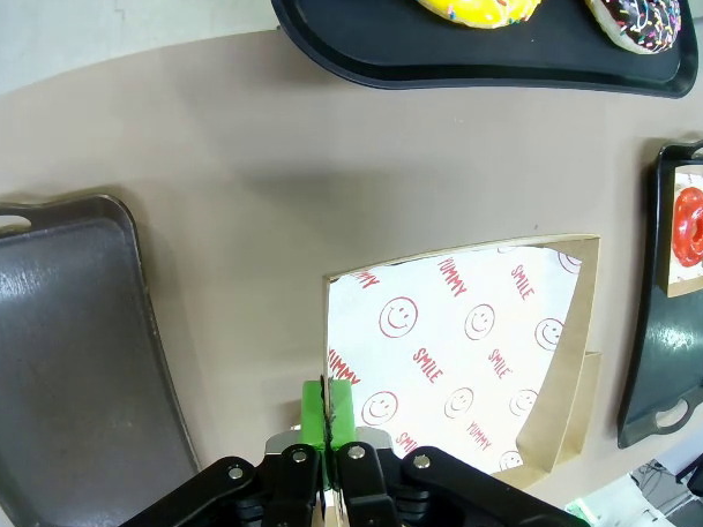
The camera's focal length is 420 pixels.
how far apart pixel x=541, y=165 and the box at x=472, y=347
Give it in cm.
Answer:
23.0
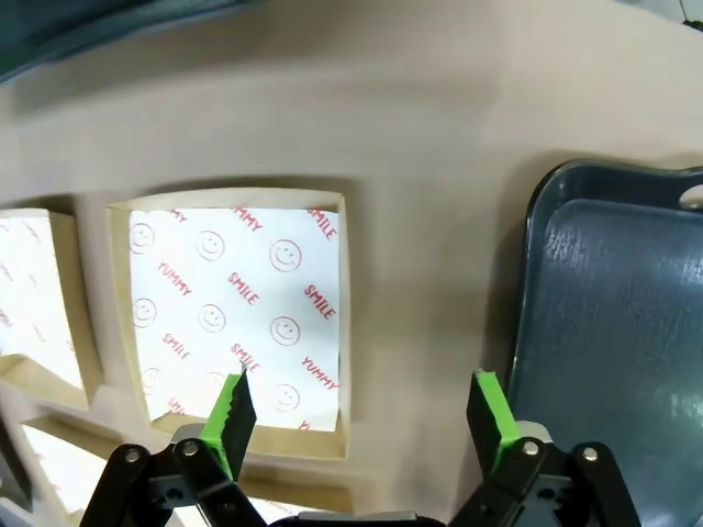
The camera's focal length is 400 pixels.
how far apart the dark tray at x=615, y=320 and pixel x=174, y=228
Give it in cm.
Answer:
25.4
